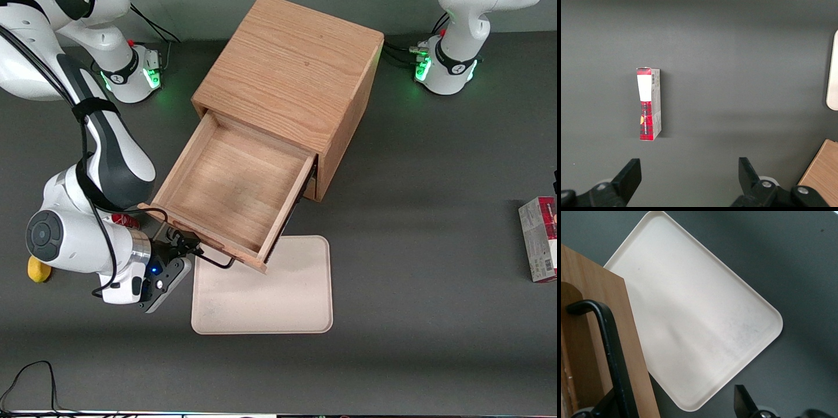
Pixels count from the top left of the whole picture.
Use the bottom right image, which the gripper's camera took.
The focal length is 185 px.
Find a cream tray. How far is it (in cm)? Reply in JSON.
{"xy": [702, 330], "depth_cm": 37.7}
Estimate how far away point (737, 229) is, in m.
0.364
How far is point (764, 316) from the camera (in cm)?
34.6
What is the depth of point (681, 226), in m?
0.396
